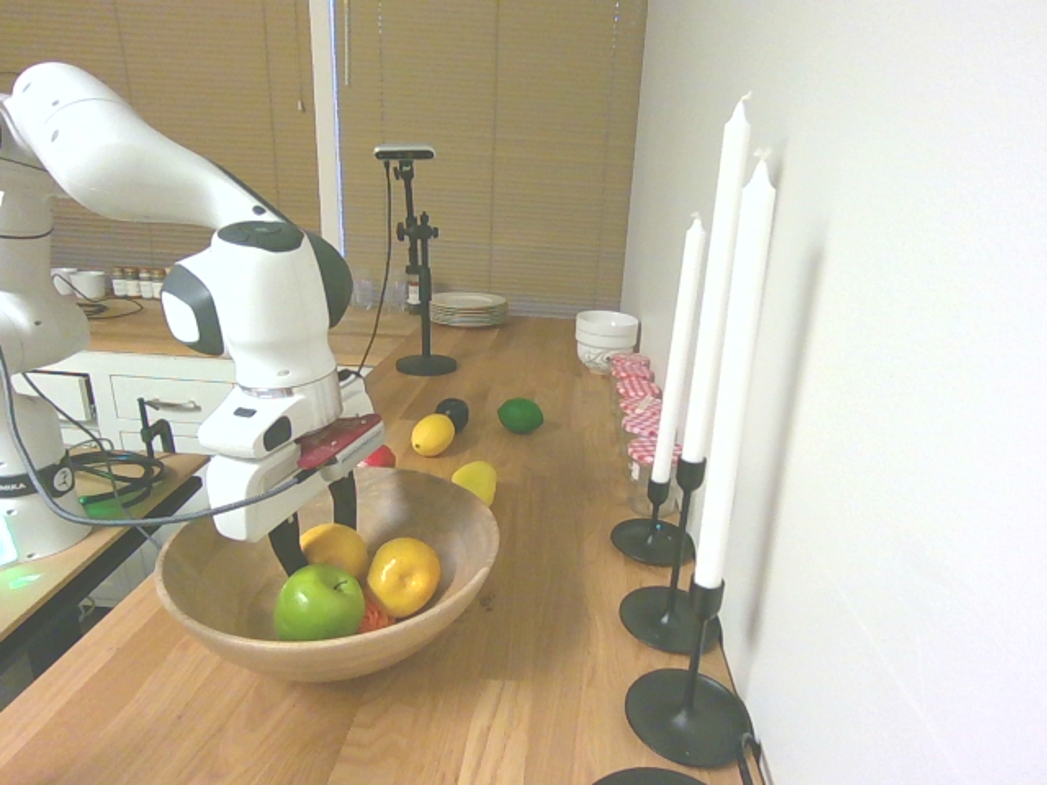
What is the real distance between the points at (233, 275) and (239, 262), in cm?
1.3
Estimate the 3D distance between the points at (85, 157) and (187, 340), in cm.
23.6
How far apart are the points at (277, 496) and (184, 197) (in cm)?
35.4
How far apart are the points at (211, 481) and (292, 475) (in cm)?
6.9
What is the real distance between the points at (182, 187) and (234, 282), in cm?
24.4
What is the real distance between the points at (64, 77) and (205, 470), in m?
0.45
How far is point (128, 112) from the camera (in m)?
0.67
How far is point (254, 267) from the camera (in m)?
0.51
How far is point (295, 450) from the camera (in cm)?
58.6
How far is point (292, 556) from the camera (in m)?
0.61
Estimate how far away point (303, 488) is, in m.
0.60
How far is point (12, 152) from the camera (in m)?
0.70
